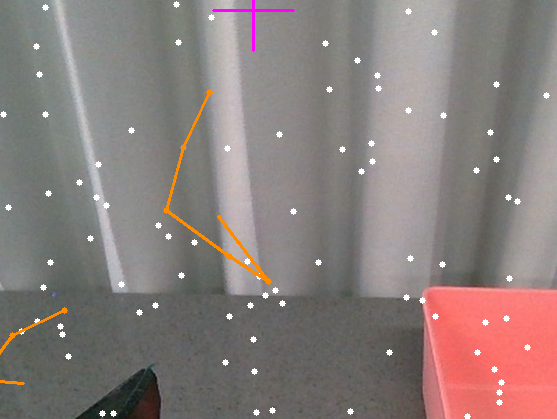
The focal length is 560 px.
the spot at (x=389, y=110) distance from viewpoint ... 56.8 centimeters
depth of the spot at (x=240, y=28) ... 52.4 centimeters
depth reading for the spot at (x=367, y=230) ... 64.1 centimeters
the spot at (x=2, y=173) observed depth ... 65.2 centimeters
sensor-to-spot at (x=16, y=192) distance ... 66.7 centimeters
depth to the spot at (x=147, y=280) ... 68.7 centimeters
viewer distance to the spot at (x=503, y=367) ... 48.3 centimeters
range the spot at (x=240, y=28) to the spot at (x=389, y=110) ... 16.5 centimeters
